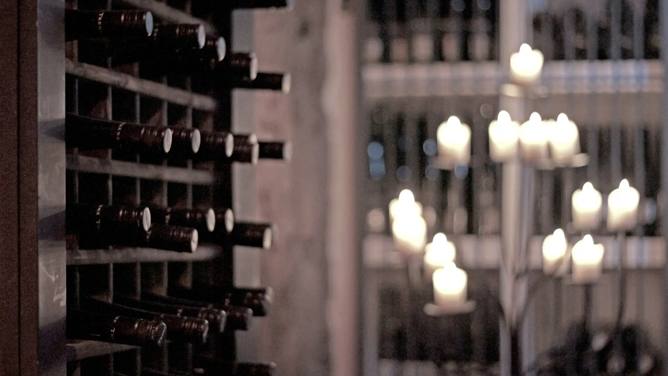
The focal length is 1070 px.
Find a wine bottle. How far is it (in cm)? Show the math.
Pixel: (171, 321)
Opposite edges: (83, 301), (207, 333)
Size in pixels = sqrt((207 - 83)^2 + (333 - 301)^2) = 128 px
Real size: about 13.8 cm
Depth = focal length * real size / size in pixels = 1070 * 13.8 / 128 = 115.4 cm
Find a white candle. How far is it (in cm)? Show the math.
Pixel: (503, 138)
Opposite edges: (501, 162), (505, 111)
Size in pixels = sqrt((505 - 501)^2 + (162 - 111)^2) = 51 px
Real size: about 10.1 cm
Depth = focal length * real size / size in pixels = 1070 * 10.1 / 51 = 211.9 cm
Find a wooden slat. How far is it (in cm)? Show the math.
Pixel: (137, 255)
Opposite edges: (67, 257), (220, 252)
Size in pixels = sqrt((220 - 67)^2 + (257 - 252)^2) = 153 px
Real size: about 16.7 cm
Depth = focal length * real size / size in pixels = 1070 * 16.7 / 153 = 116.8 cm
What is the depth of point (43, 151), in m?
1.040
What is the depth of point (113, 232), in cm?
110.1
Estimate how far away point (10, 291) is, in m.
1.038
